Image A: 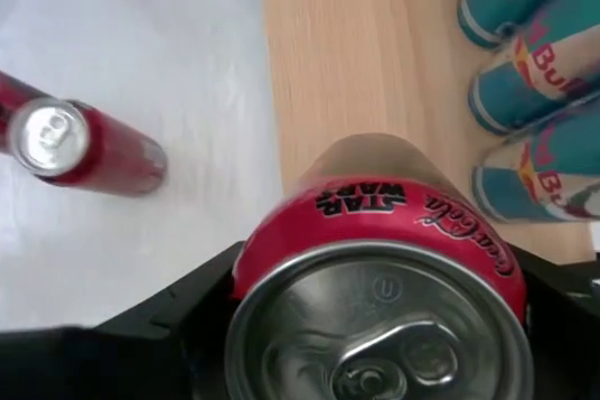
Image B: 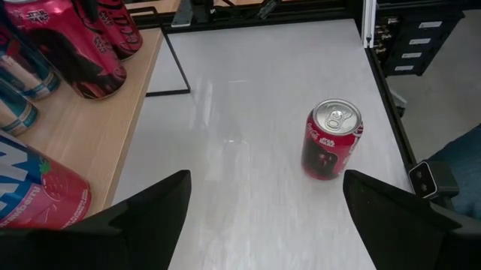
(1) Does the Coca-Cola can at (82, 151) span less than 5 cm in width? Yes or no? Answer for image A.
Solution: No
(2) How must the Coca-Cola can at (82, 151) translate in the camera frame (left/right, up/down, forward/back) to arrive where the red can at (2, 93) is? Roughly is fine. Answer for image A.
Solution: 7 cm to the left, 5 cm up and 2 cm forward
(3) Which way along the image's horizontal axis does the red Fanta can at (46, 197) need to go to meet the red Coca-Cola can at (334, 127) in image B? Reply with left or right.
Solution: Right
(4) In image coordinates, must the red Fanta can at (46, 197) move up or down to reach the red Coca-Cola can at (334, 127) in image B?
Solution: Up
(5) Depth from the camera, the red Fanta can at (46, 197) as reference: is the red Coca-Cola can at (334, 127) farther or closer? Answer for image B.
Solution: Farther
